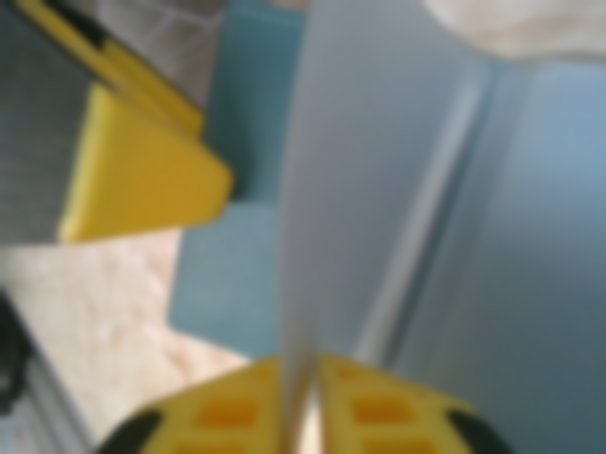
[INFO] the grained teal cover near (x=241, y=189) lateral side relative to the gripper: Left
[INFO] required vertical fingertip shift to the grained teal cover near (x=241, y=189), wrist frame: Up by 3.5 cm
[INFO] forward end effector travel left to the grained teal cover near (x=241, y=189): 3.8 cm
